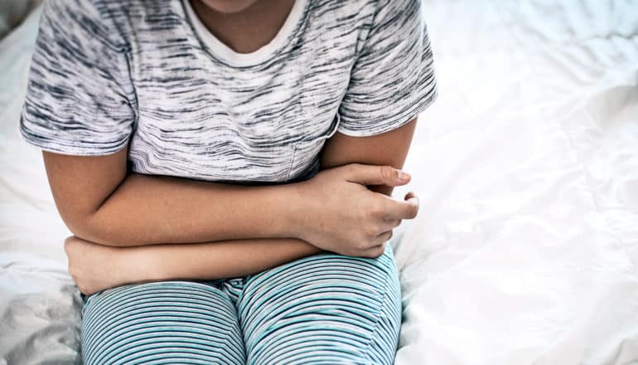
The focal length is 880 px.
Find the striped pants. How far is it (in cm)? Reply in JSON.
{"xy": [253, 316], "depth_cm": 87.4}
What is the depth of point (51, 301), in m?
0.92
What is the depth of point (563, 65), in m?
1.18
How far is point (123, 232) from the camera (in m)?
0.87
